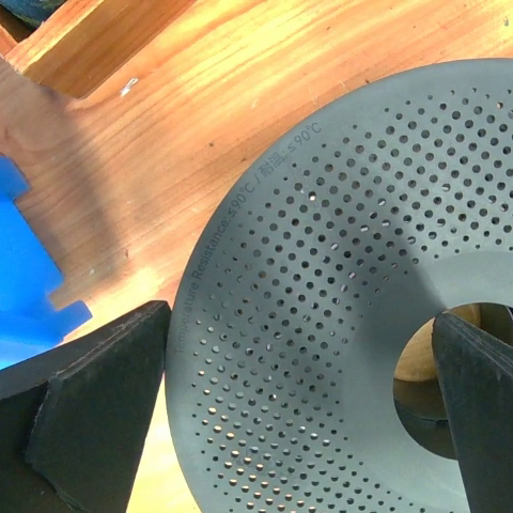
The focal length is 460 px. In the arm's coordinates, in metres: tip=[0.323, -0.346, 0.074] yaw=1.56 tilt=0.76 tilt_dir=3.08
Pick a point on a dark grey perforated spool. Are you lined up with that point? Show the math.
Dark grey perforated spool: pixel (494, 181)
Going straight down, the gripper lands at: (301, 318)
Offset right in the picture ≈ 0.055 m
Offset up in the picture ≈ 0.044 m
Picture right, in the arm's axes = (cos(yaw), sin(yaw)) = (cos(1.56), sin(1.56)) = (0.011, 1.000)
Picture up, in the arm's axes = (-sin(yaw), cos(yaw)) = (-1.000, 0.011)
Move = offset right · picture right + offset up · picture up = 0.055 · (0.011, 1.000) + 0.044 · (-1.000, 0.011) = (-0.043, 0.055) m
Target = tip + move = (0.323, -0.346) + (-0.043, 0.055) = (0.280, -0.291) m
Distance to move = √((-0.043)² + 0.055²) = 0.070 m
Lined up (within 0.02 m)? 0.070 ≥ 0.02, so no
